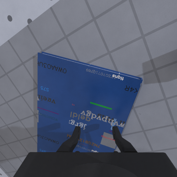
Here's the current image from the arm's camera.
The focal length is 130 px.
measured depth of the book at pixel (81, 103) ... 183 mm
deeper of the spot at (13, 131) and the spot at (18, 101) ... the spot at (13, 131)
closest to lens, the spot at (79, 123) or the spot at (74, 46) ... the spot at (74, 46)
